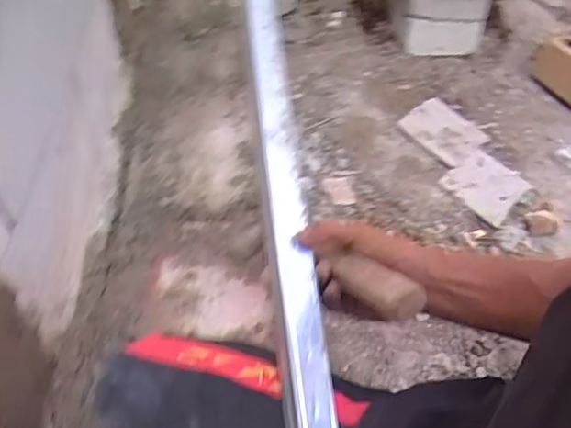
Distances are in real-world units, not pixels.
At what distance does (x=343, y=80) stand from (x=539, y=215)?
0.531 meters

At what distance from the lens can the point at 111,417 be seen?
557 mm

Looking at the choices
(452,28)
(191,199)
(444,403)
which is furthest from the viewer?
(452,28)

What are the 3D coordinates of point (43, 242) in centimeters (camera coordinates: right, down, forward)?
(-36.5, 4.4, 84.4)

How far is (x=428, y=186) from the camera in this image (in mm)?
1172

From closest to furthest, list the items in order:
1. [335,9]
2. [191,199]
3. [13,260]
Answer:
[13,260]
[191,199]
[335,9]

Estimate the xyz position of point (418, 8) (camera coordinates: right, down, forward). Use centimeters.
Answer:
(32.3, -50.0, 136.2)

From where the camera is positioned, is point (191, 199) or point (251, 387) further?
point (191, 199)

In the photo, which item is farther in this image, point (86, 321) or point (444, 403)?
point (86, 321)

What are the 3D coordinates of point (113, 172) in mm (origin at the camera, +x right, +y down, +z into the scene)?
(-323, -78, 1048)

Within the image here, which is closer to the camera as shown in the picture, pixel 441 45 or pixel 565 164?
pixel 565 164

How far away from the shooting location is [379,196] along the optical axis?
1141 mm

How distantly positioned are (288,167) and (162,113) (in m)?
0.750

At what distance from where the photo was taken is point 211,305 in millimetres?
884

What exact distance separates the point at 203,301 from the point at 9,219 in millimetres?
325

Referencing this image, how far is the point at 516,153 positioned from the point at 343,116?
405 mm

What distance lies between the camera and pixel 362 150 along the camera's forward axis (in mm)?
1203

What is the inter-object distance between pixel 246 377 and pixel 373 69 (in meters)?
1.005

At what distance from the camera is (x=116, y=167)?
106.6 cm

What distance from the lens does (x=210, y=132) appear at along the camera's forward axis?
116.2 cm

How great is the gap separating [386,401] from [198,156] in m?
0.735

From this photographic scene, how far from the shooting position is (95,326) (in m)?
0.848

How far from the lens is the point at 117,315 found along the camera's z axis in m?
0.863
